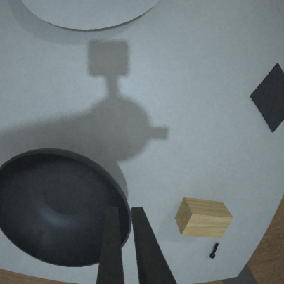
distance camera the bowl at 57,206
(in cm)

30.1 centimeters

The block at 202,218 is the target. How far do I shift sideways and vertically to align, in cm?

right by 12.1 centimeters and down by 10.4 centimeters

How far away from the viewer does the bolt sit, in cm?

33.2 centimeters

How far to the left or right of where the gripper is pointing is the bowl at 57,206, in cm?

left by 9.0 centimeters

how far sideways is the tile at 274,98 from the tool tip
(in cm)

right by 23.5 centimeters

Along the gripper's pointing direction, how far is the fingertip plane from the block at 202,218, in cm?

10.8 centimeters

Estimate how far the bolt sits to the left or right of the gripper tips. (in cm)

right by 19.3 centimeters

